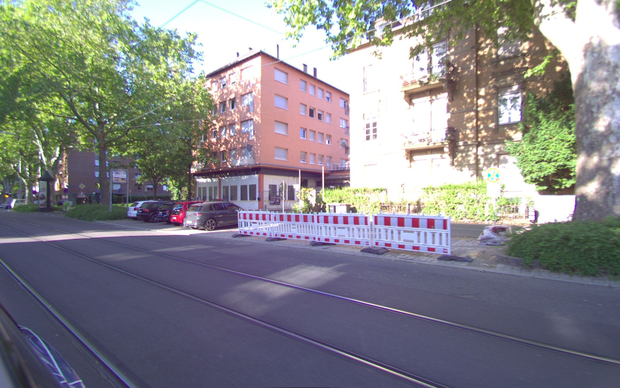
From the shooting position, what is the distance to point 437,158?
2127 cm

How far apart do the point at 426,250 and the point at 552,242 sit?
268 centimetres

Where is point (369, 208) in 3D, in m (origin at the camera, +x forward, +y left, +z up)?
(20.75, -4.13, -0.99)

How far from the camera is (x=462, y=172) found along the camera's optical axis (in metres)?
20.1

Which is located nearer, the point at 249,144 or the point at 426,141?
the point at 426,141

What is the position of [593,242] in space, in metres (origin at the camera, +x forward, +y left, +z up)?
(6.38, -5.72, -0.97)

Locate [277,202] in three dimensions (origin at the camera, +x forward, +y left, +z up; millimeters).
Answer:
(35337, 3058, -1023)

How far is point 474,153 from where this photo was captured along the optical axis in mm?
19637

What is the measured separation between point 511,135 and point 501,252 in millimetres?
13082

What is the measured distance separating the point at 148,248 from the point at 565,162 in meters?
16.5

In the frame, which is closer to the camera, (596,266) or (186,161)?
(596,266)

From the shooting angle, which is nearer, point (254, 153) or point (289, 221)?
point (289, 221)

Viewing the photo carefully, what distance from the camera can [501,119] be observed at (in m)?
19.3

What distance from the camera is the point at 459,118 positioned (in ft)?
66.4

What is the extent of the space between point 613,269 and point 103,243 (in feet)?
45.6

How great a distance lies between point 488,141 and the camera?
19364 mm

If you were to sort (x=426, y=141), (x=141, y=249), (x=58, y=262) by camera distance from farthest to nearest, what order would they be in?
1. (x=426, y=141)
2. (x=141, y=249)
3. (x=58, y=262)

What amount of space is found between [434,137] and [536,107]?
729cm

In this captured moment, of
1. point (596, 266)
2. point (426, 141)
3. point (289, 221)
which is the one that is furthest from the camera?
point (426, 141)

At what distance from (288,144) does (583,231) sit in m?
31.6

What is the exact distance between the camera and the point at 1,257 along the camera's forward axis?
864 cm

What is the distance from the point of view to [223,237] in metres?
14.0

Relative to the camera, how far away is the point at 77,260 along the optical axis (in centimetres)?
813
